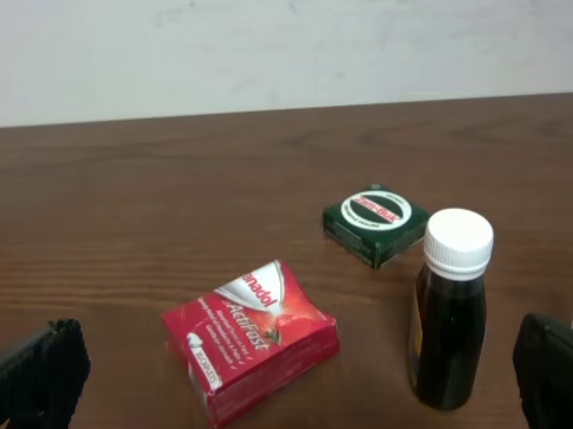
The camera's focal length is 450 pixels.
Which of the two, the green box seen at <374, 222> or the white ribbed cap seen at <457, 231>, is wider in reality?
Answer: The green box.
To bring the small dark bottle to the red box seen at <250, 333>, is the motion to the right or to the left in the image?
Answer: Left.
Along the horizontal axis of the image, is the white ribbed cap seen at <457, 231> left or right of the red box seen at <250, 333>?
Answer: Right.
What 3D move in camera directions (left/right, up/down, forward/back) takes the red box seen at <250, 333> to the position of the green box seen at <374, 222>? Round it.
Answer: Right: 9 cm / up: 6 cm / forward: 9 cm.
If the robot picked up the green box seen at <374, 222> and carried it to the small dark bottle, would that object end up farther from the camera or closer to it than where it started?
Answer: Closer.
